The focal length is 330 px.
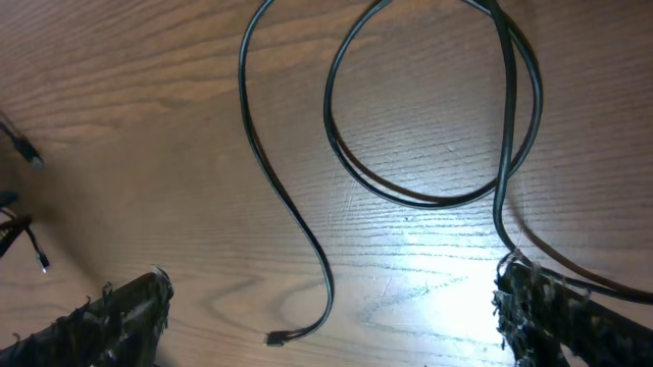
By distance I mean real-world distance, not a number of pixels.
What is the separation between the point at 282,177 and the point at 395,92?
0.116 metres

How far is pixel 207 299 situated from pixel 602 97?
39.2cm

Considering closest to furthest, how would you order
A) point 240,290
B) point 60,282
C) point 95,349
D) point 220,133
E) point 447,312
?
point 95,349
point 447,312
point 220,133
point 240,290
point 60,282

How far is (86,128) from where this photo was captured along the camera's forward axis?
1.171ft

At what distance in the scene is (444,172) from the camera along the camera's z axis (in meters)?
0.228

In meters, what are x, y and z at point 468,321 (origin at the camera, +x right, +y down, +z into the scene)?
(0.115, 0.111, 0.260)

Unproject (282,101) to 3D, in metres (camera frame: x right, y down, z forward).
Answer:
(-0.032, -0.062, 0.256)

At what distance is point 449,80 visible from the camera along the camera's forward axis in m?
0.207

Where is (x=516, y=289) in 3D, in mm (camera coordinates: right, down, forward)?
(50, 28, 84)

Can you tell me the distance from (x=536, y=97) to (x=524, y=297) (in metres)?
0.155

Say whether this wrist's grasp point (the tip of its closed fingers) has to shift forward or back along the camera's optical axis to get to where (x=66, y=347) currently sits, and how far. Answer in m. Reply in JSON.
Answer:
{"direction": "back", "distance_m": 0.034}

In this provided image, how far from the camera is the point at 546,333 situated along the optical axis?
74 millimetres

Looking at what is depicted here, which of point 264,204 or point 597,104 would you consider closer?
point 597,104

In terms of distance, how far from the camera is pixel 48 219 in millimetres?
454

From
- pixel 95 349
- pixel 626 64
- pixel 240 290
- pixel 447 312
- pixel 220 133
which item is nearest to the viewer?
pixel 95 349

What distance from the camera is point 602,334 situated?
0.202 feet

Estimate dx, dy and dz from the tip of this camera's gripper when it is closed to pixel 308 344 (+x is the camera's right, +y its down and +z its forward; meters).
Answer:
(-0.015, 0.132, 0.245)

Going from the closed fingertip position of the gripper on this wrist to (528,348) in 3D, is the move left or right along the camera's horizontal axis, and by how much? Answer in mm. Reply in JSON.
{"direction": "right", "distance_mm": 51}

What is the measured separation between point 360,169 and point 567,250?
0.147 meters

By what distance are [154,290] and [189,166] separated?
248mm

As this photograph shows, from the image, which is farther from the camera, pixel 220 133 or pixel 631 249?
pixel 220 133

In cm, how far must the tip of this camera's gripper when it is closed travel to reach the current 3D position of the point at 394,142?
16.1

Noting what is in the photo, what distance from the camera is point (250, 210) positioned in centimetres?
30.7

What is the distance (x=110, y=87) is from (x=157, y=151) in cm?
7.7

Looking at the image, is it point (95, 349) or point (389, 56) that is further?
point (389, 56)

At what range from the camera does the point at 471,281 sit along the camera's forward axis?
248 mm

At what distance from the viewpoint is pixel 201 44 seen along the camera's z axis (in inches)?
10.47
